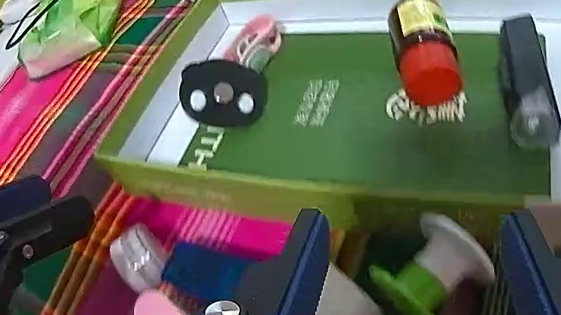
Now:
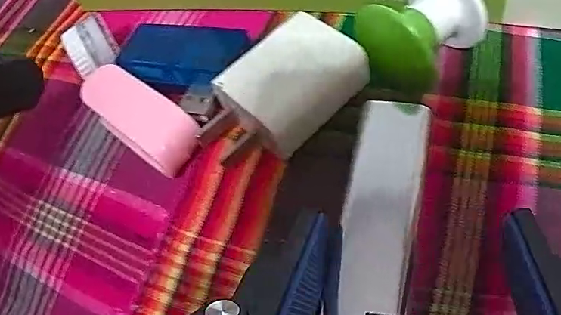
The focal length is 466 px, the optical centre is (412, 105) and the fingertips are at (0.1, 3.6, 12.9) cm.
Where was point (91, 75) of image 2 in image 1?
[141, 296]
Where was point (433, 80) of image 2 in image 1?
out of view
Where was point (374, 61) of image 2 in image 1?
[387, 312]
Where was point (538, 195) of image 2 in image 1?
out of view
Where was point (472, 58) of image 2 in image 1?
[484, 296]
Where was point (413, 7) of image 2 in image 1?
[423, 262]
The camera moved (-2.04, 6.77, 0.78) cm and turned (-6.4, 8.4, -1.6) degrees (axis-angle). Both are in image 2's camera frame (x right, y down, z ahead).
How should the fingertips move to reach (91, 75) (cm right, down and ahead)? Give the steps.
In image 1: (141, 296)
Lens distortion: too large to triangulate
Depth ≈ 13.2 cm
Right of the camera ≈ -11.0 cm
Down from the camera ≈ -1.0 cm
From the fingertips = (right, down, depth) - fingertips = (-11.0, -1.0, 13.2) - (0.1, 3.6, 12.9) = (-11.1, -4.6, 0.3) cm
Would closing now pinch that exact spot? no
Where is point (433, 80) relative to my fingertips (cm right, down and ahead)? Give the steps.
In image 1: out of view, so can't triangulate
Depth ≈ 14.5 cm
Right of the camera = (x - centre x) * depth / focal length = (433 - 412) * 14.5 / 466 = 0.7 cm
Down from the camera = (y - centre y) * depth / focal length = (80 - 105) * 14.5 / 466 = -0.8 cm
From the fingertips = (right, down, depth) - fingertips = (0.7, -0.8, 14.5) - (0.1, 3.6, 12.9) = (0.6, -4.4, 1.6) cm
Would closing now pinch that exact spot? no
